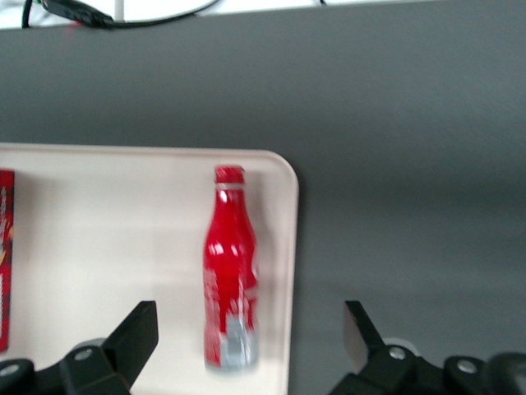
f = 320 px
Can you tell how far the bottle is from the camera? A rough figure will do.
Close to 29 cm.
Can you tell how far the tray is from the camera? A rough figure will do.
Close to 35 cm.
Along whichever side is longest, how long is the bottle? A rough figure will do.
close to 19 cm
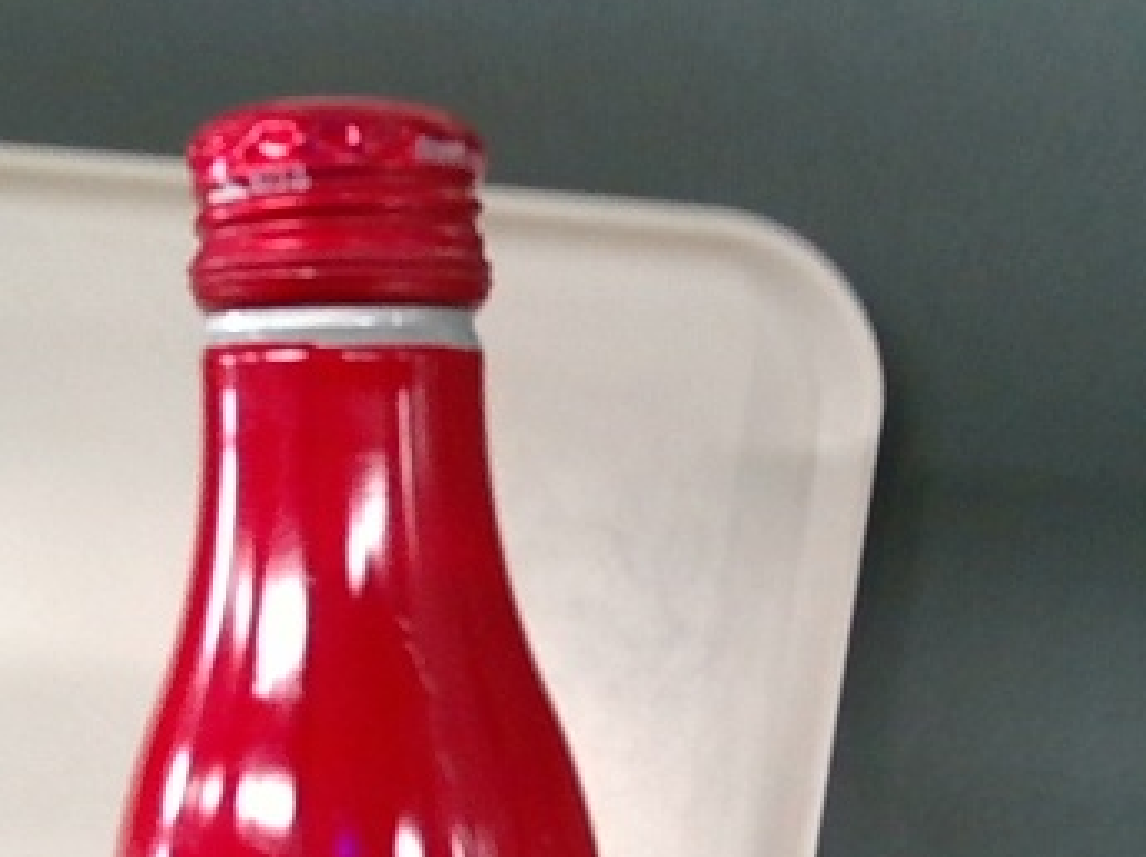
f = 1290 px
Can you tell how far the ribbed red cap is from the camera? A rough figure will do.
Close to 10 cm.
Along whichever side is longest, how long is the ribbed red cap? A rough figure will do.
close to 2 cm
